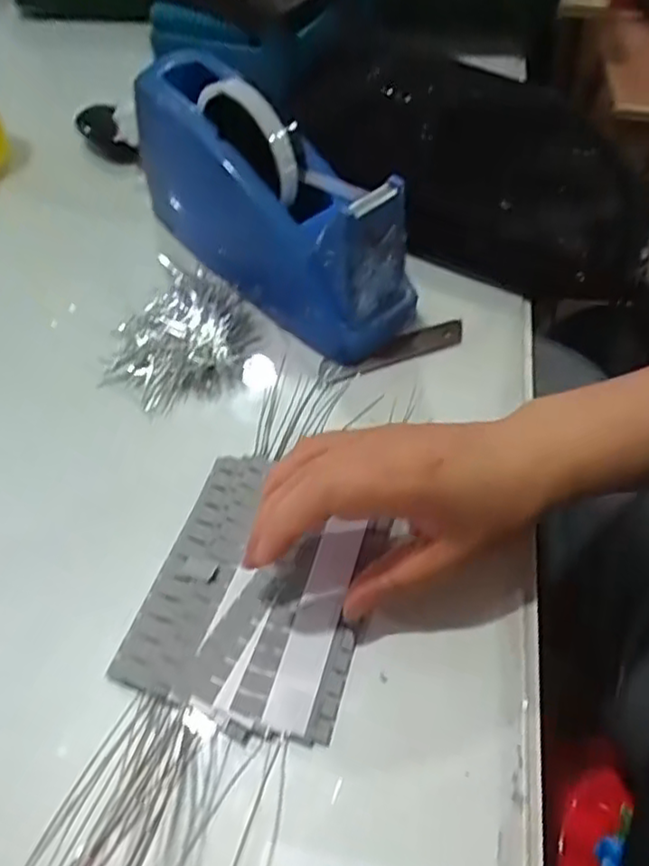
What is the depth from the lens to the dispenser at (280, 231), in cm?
42.8
